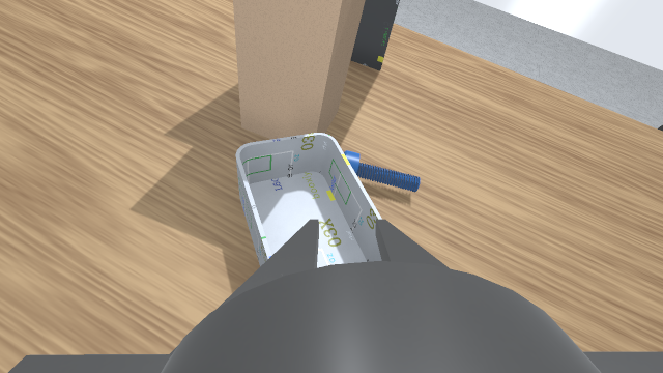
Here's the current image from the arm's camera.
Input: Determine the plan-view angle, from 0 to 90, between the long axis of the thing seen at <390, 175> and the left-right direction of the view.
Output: 10°
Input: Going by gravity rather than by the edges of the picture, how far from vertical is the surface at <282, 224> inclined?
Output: 90°
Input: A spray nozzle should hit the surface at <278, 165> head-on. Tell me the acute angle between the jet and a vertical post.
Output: 90°
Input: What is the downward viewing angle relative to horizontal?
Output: 50°
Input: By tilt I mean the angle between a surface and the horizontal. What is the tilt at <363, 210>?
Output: 90°
